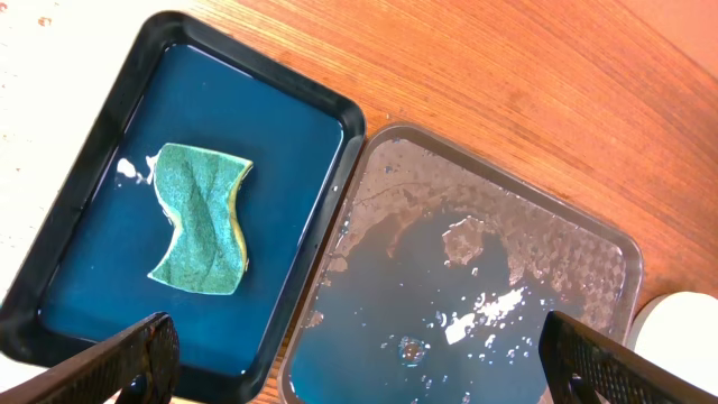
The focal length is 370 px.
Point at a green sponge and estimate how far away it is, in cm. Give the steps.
Pixel: (200, 174)
Endpoints: (196, 292), (205, 150)
Apparent size = sqrt((205 - 196)**2 + (292 - 150)**2) = 142 px
Physical size ~ 11.1 cm
Distance from the camera = focal length * physical size / apparent size = 370 * 11.1 / 142 = 28.9 cm
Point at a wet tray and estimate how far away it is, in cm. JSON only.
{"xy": [203, 94], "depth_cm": 30.7}
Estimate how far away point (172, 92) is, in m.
0.300
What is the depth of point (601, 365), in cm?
7.0
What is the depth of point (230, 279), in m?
0.291
